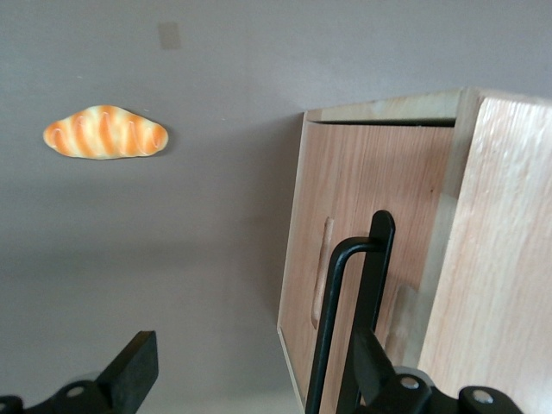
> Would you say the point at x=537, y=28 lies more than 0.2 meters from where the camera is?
yes
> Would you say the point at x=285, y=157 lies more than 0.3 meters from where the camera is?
yes
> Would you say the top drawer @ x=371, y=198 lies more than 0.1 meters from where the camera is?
yes
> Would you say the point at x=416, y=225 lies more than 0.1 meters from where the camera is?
yes
